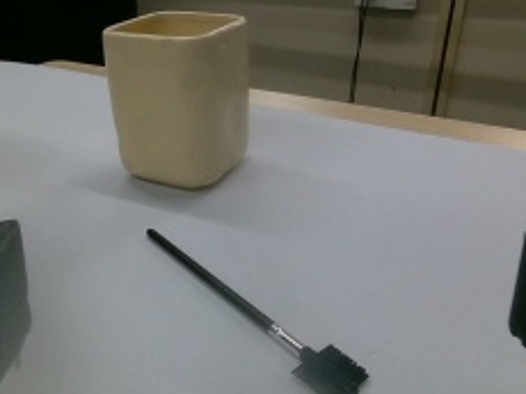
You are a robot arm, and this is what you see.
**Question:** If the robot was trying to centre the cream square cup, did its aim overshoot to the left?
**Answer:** no

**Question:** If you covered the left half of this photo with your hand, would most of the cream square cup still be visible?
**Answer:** no

